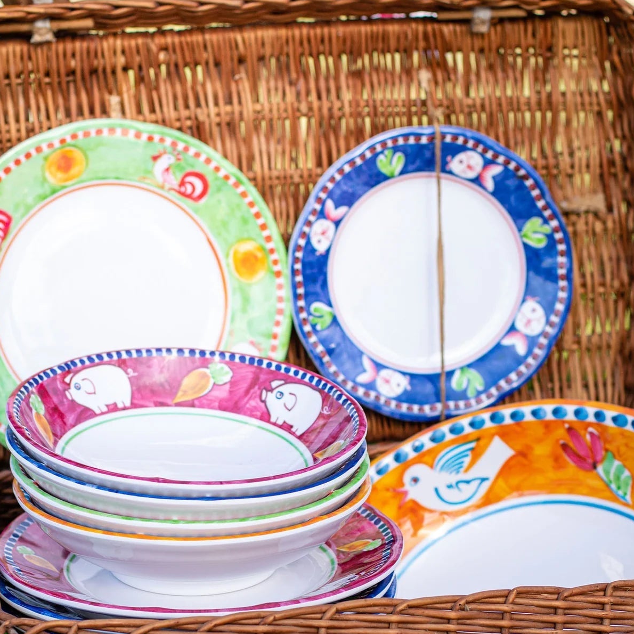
Q1. Report the depth value at the small pig bowl at (186, 422).
A1. 116.0 centimetres

Q2. Find the distance between the pink rimmed plate at (274, 592) and the blue rimmed plate at (70, 614).
A2. 12.7 centimetres

Q3. Estimate how far from the lens the white cereal bowl at (187, 526) is.
A3. 99.7 centimetres

